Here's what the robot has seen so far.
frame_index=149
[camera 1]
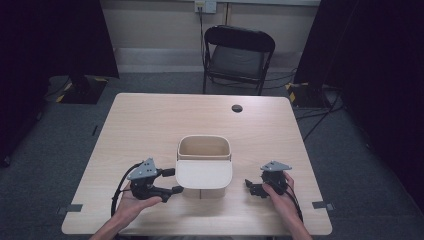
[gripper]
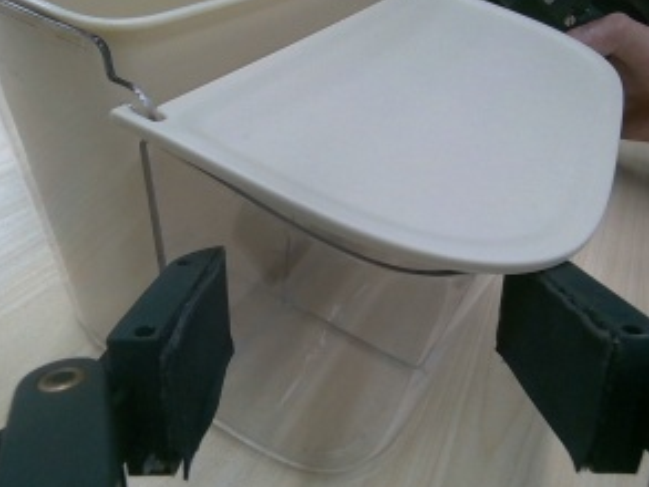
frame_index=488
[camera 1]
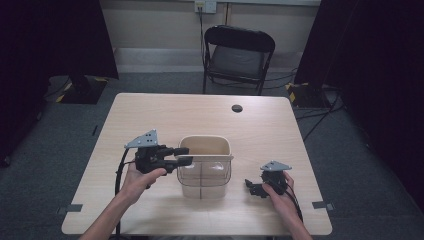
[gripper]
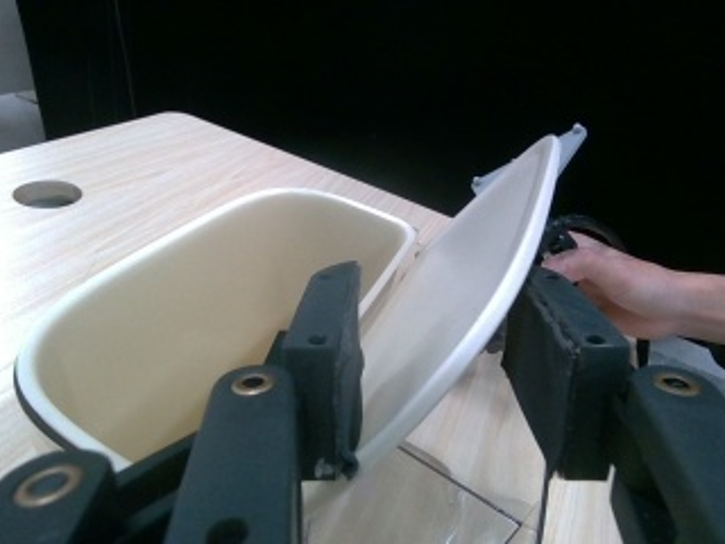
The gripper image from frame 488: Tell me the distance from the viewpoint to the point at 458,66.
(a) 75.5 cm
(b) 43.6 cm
(a) 75.5 cm
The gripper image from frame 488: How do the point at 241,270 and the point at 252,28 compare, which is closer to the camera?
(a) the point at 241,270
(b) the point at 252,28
(a) the point at 241,270
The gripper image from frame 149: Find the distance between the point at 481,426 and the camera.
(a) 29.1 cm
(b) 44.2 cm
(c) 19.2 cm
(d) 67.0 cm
(c) 19.2 cm
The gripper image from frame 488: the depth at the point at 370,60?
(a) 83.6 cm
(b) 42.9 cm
(a) 83.6 cm
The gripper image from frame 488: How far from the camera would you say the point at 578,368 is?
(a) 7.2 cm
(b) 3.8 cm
(a) 7.2 cm
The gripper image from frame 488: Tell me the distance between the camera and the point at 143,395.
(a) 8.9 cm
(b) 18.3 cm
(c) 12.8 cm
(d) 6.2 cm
(b) 18.3 cm
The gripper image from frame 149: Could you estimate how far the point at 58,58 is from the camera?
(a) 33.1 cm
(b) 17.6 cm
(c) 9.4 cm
(c) 9.4 cm
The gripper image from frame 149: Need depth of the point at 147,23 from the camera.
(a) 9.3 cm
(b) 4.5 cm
(a) 9.3 cm
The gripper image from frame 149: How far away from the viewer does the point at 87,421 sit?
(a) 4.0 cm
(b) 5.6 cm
(b) 5.6 cm
